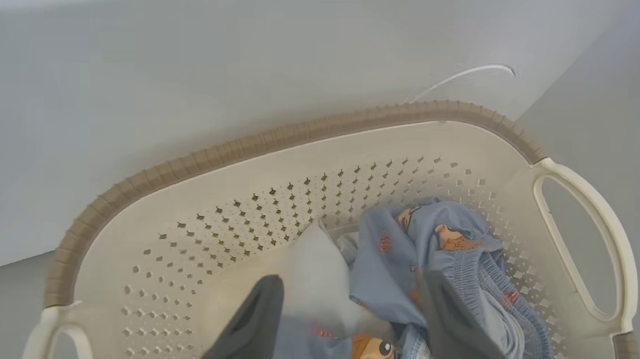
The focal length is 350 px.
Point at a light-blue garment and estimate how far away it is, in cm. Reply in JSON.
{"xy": [395, 250], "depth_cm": 26.8}
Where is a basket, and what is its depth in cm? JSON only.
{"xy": [174, 240], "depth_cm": 22.3}
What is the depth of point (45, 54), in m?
0.122
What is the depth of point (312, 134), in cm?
21.0
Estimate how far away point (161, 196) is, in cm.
19.9
